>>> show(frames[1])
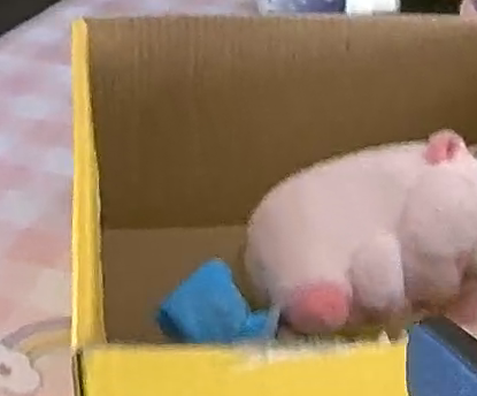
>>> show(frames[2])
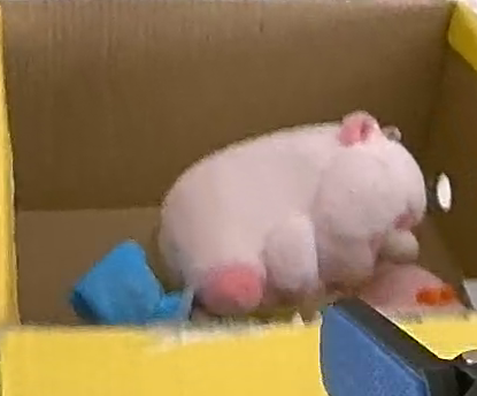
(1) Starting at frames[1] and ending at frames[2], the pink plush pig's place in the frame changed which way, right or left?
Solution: Left
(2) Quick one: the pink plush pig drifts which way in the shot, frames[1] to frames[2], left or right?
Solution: Left
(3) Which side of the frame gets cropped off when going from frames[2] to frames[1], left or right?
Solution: Right
